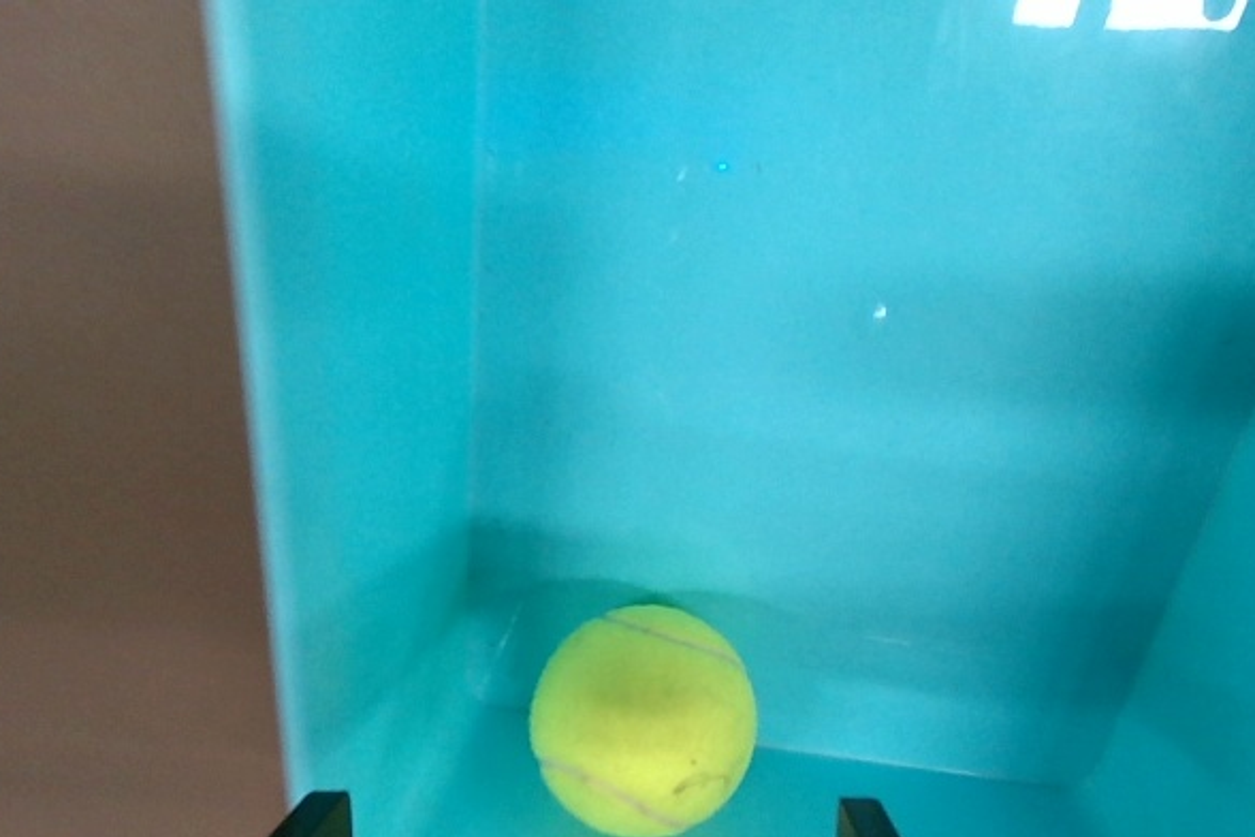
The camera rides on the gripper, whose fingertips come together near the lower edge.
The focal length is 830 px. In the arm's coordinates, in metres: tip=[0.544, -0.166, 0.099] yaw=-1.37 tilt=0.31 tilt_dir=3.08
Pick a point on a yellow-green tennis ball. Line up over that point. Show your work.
Yellow-green tennis ball: pixel (643, 703)
Where the gripper would land: (627, 670)
Gap right in the picture ≈ 0.005 m
Gap up in the picture ≈ -0.006 m
Picture right, in the arm's axes = (cos(yaw), sin(yaw)) = (cos(-1.37), sin(-1.37)) = (0.199, -0.980)
Picture up, in the arm's axes = (-sin(yaw), cos(yaw)) = (0.980, 0.199)
Move = gap right × picture right + gap up × picture up = 0.005 × (0.199, -0.980) + (-0.006) × (0.980, 0.199) = (-0.005, -0.006) m
Goal = tip + move = (0.544, -0.166) + (-0.005, -0.006) = (0.539, -0.172) m
Length of the move = √((-0.005)² + (-0.006)²) = 0.008 m
Lined up before moving (within 0.02 m)? 0.008 < 0.02, so yes
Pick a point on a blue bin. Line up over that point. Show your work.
Blue bin: pixel (891, 336)
Where the gripper would land: (627, 670)
Gap right in the picture ≈ 0.067 m
Gap up in the picture ≈ 0.075 m
Picture right, in the arm's axes = (cos(yaw), sin(yaw)) = (cos(-1.37), sin(-1.37)) = (0.199, -0.980)
Picture up, in the arm's axes = (-sin(yaw), cos(yaw)) = (0.980, 0.199)
Move = gap right × picture right + gap up × picture up = 0.067 × (0.199, -0.980) + 0.075 × (0.980, 0.199) = (0.087, -0.051) m
Goal = tip + move = (0.544, -0.166) + (0.087, -0.051) = (0.631, -0.217) m
Length of the move = √(0.087² + (-0.051)²) = 0.101 m
Lined up before moving (within 0.02 m)? 0.101 ≥ 0.02, so no
